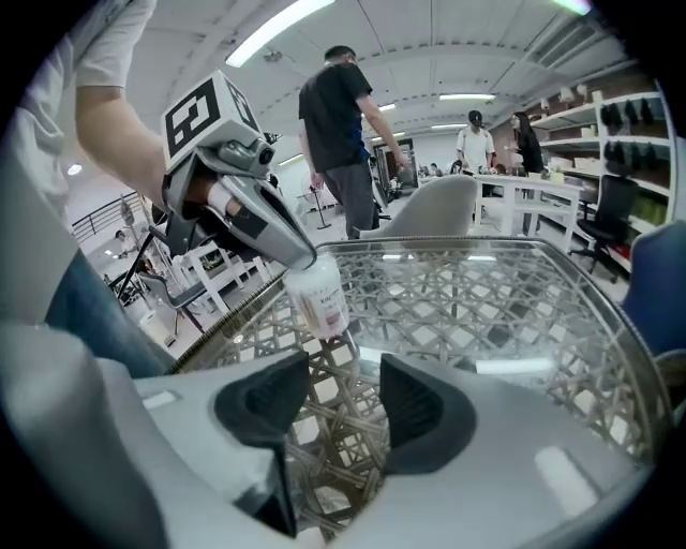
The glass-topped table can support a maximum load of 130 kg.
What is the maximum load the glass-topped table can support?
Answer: 130 kg
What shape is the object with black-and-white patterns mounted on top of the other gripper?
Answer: It is a cube.
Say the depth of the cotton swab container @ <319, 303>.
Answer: roughly 15 centimetres
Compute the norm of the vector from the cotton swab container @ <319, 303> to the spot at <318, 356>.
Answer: roughly 7 centimetres
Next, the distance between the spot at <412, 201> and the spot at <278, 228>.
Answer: roughly 39 centimetres
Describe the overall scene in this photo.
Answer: A hand-held gripper is seen over a glass-topped table with a woven lattice pattern, while a person at the left uses another gripper on a small whitish container. Behind them is a bright indoor workspace with several people, chairs, white tables and shelves along the right wall. Long ceiling lights run overhead.
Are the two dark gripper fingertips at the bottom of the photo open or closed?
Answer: Open
